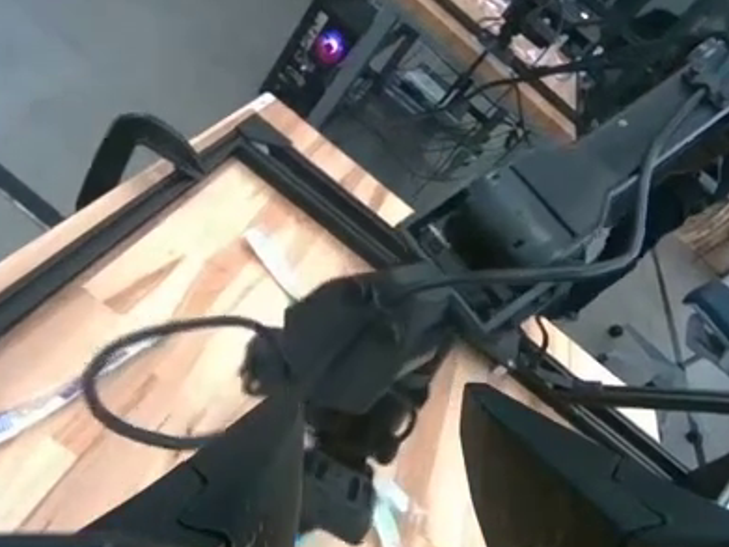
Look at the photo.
State how much farther from the camera point 202,60 is than point 60,71. Give it in mm. Tell me briefly.
Estimated 580 millimetres.
Hey, which is nearer the camera, point 342,504 or point 38,77? Tell me briefly.
Pretty sure it's point 342,504.
which one is more distant point 489,536 or point 563,195
Tell me briefly.
Point 563,195 is further away.
please estimate depth for point 580,277
Give it in mm. Tell me briefly.
The camera is 320 millimetres from point 580,277.
If I drew a straight line from point 489,536 to point 563,195, how long would it be? Give it in mm. Tell me briefly.
Somewhere around 277 millimetres.
